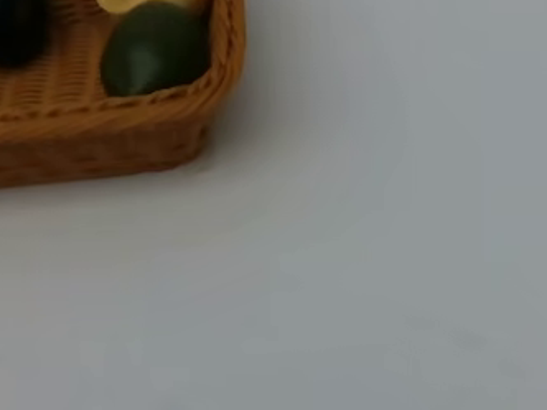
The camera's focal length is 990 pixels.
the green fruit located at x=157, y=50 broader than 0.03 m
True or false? True.
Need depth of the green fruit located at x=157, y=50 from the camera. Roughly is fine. Depth: 52 cm.
